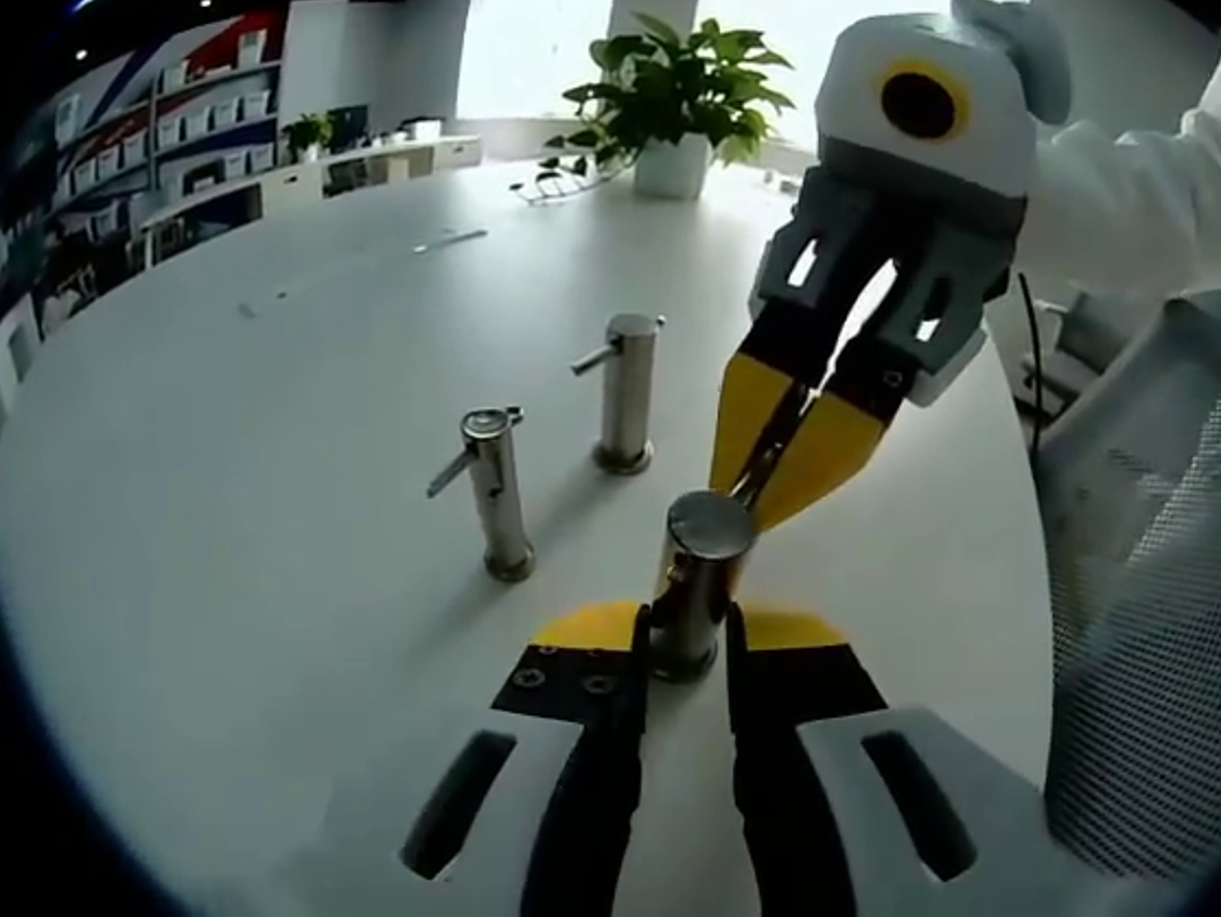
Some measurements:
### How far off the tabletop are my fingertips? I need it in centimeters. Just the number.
2.7

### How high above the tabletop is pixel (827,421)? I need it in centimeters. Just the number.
7.3

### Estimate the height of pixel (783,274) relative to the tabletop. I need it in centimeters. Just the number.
9.8

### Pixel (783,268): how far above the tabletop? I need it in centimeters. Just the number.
9.9

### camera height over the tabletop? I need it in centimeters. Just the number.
13.9

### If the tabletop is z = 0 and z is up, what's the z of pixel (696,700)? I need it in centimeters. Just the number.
0.0

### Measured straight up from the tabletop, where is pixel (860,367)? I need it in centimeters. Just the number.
8.5

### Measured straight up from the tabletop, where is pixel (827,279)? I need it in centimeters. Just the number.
10.0

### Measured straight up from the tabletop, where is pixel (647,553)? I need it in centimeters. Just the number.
0.0

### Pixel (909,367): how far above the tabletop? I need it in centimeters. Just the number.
8.9

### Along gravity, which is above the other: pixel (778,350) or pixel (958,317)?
pixel (958,317)

